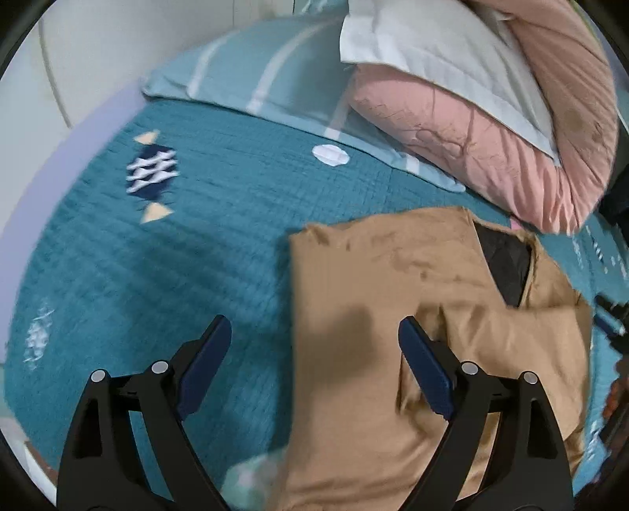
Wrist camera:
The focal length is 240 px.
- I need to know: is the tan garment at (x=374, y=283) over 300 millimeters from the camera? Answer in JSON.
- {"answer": false}
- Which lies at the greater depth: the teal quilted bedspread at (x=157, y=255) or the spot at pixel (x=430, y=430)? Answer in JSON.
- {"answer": "teal quilted bedspread at (x=157, y=255)"}
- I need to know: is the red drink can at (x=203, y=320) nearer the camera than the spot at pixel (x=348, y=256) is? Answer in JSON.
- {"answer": null}
